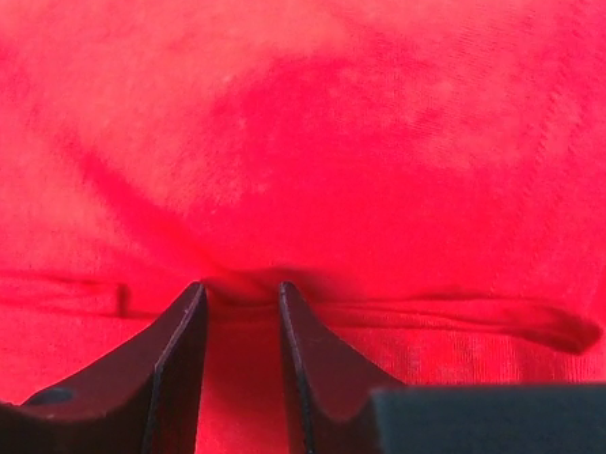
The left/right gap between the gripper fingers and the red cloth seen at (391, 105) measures 0.039 m to the right.
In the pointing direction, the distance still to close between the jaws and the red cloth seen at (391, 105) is 0.027 m.
